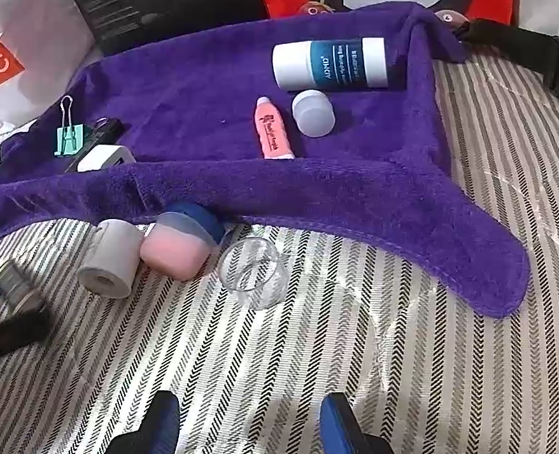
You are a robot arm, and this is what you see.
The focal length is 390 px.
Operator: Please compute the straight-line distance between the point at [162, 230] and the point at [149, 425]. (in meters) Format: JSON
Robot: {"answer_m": 0.113}
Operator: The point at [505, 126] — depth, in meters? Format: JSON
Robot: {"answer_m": 0.214}
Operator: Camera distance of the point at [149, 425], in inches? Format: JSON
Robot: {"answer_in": 3.3}
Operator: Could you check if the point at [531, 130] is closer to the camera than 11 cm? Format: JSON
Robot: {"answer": false}
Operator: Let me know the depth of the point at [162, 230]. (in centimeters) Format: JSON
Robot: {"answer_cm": 18.5}
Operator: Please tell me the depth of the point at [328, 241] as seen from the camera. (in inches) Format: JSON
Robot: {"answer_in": 7.0}
